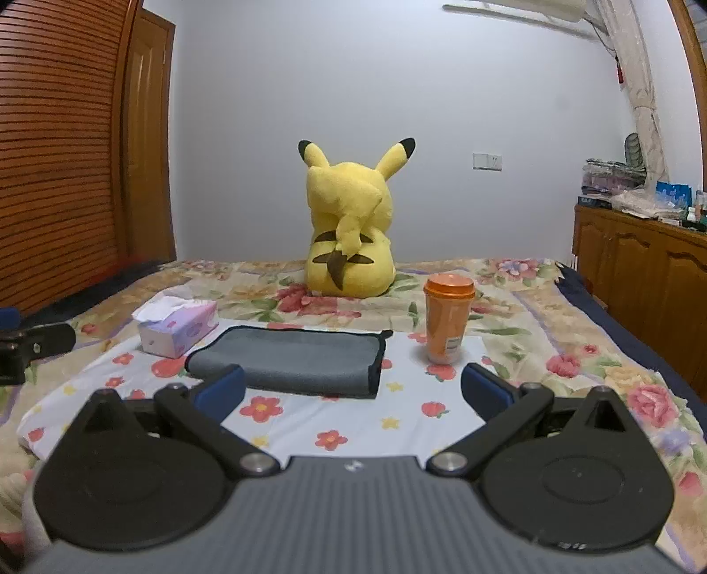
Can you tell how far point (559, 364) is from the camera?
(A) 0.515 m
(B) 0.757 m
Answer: A
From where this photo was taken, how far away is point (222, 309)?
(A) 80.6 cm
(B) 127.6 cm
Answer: A
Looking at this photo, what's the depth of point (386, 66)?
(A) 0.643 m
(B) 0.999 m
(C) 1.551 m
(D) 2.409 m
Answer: C
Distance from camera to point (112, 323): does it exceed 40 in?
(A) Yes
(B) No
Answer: B
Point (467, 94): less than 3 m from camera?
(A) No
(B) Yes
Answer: B
